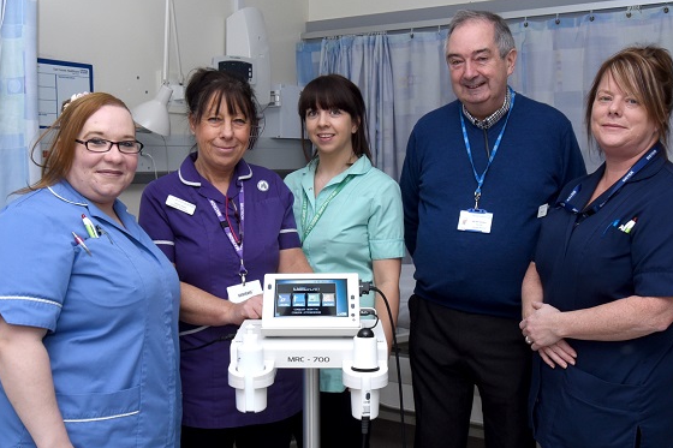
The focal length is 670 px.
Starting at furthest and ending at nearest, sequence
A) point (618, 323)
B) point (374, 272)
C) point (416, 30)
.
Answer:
point (416, 30)
point (374, 272)
point (618, 323)

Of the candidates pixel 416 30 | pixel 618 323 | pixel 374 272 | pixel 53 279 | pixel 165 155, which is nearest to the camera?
pixel 53 279

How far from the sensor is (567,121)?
188 centimetres

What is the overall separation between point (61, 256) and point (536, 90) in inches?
105

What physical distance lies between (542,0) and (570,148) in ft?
5.67

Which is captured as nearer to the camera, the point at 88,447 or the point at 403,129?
the point at 88,447

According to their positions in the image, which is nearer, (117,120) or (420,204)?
(117,120)

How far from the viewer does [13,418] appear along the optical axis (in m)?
1.25

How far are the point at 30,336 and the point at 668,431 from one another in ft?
4.40

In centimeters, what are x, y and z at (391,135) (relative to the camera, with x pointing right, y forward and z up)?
(30, 368, 49)

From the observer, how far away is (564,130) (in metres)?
1.86

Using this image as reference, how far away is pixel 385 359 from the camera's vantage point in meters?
1.23

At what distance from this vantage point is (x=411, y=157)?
6.81 feet

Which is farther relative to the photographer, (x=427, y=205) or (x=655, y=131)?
(x=427, y=205)

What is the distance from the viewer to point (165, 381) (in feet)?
4.65

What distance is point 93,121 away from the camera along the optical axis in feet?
4.35

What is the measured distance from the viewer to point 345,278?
1.32m

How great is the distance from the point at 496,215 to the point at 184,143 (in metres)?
1.51

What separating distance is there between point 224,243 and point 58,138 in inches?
18.7

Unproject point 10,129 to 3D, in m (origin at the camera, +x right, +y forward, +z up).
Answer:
(-0.95, 1.95, 0.28)

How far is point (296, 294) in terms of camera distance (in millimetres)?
1292

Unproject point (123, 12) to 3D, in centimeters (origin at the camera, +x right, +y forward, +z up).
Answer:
(-83, 261, 82)

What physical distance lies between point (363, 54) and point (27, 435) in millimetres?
2926
